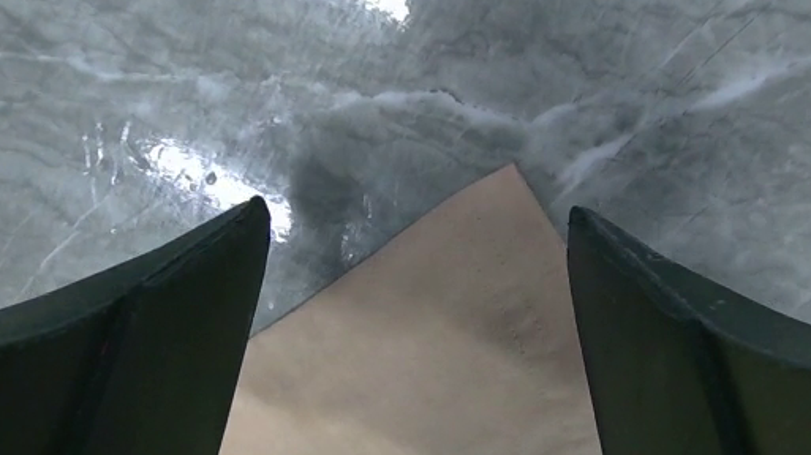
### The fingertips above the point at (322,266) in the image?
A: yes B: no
A: yes

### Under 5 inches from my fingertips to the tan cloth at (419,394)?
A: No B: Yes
B: Yes

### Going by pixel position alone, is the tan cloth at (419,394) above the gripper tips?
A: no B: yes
A: no

